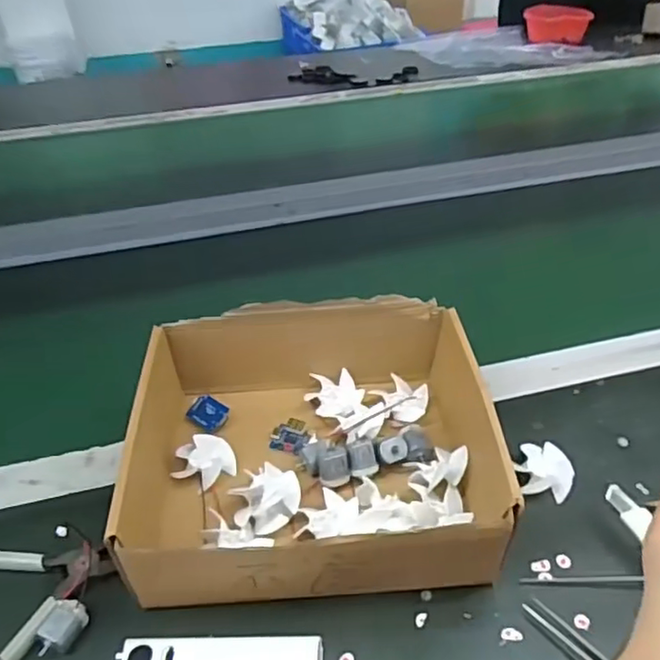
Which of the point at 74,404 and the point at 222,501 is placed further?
the point at 74,404

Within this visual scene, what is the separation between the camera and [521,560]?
364 mm

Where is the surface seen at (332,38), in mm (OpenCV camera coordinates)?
(11, -1190, 2522)

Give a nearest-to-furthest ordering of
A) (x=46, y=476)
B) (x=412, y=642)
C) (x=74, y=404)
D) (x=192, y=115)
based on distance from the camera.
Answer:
(x=412, y=642) < (x=46, y=476) < (x=74, y=404) < (x=192, y=115)

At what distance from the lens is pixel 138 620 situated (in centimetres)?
34.1

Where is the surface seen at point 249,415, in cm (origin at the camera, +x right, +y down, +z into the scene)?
(-5.8, 6.1, 44.2)

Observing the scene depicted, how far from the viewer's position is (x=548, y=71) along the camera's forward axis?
1076mm

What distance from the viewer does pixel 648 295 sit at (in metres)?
0.914

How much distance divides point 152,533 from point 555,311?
2.636ft

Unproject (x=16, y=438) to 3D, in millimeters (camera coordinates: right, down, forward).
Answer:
(-292, 101, 574)

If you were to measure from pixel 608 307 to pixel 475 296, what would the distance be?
0.206m

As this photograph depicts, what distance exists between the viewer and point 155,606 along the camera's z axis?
0.340 metres

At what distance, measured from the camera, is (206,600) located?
34.1 centimetres

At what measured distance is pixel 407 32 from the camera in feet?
8.353

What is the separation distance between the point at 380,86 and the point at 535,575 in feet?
2.850

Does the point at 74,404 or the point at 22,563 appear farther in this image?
the point at 74,404

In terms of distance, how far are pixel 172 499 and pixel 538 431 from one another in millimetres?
257

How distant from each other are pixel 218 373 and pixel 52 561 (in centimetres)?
16.3

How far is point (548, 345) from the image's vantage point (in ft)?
3.355

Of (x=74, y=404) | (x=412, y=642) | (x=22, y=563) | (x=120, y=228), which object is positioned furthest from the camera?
(x=120, y=228)

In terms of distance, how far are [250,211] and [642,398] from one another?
47.3 cm

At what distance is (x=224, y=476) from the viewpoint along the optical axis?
40.7 centimetres

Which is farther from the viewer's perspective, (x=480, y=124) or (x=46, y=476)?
(x=480, y=124)
